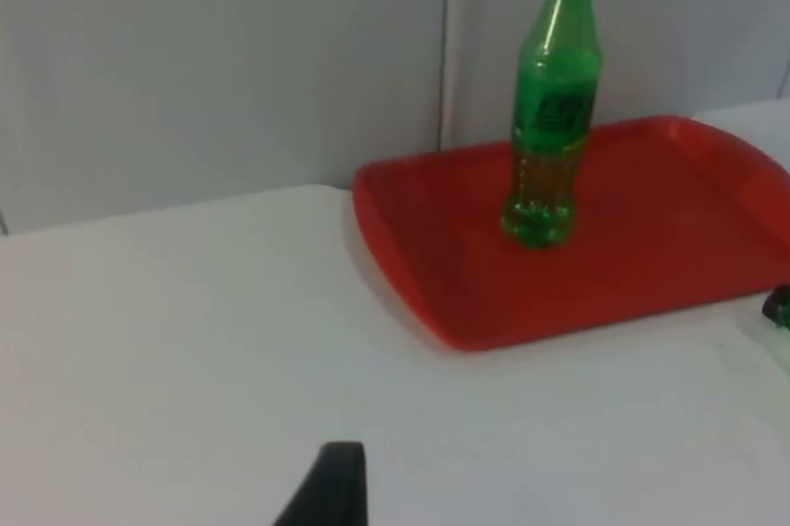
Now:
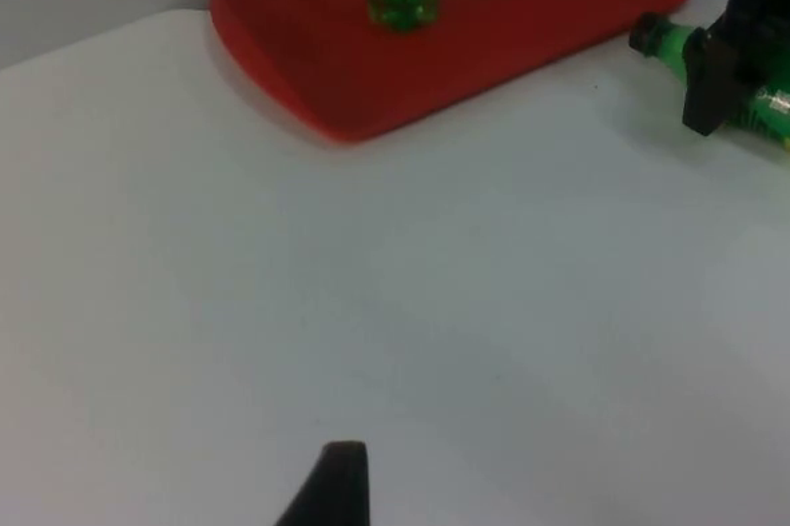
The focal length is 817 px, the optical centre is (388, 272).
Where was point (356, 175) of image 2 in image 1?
[464, 388]
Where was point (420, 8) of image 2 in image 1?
[552, 231]
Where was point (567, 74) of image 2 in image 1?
[693, 324]
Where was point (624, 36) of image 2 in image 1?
[756, 299]
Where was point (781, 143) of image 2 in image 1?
out of view
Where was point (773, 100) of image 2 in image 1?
out of view
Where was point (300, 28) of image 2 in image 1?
[432, 225]
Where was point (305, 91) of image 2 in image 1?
[428, 292]
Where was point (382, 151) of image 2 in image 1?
[494, 368]
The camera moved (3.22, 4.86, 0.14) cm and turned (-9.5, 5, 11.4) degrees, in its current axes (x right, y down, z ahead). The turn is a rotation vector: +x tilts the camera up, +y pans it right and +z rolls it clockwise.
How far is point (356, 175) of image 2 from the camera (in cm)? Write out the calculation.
In image 1: (464, 388)
Lens distortion: small
Corrected for the turn = (464, 388) rotated by (9.5, -5, -11.4) degrees = (400, 242)
Parallax in y = 242 - 175 = 67 px
Pixels from centre = 242 - 272 = -30 px
Depth = (focal length · move down - pixels from centre · move ahead) / parallax = (817 · 4.86 - (-30) · 0.14) / 67 = (3970.62 - (-4.2)) / 67 = 3974.82 / 67 = 59.3 cm
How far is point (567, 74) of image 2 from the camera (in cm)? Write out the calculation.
In image 1: (693, 324)
Lens distortion: small
Corrected for the turn = (693, 324) rotated by (9.5, -5, -11.4) degrees = (608, 136)
Parallax in y = 136 - 74 = 62 px
Pixels from centre = 136 - 272 = -136 px
Depth = (focal length · move down - pixels from centre · move ahead) / parallax = (817 · 4.86 - (-136) · 0.14) / 62 = (3970.62 - (-19.04)) / 62 = 3989.66 / 62 = 64.3 cm
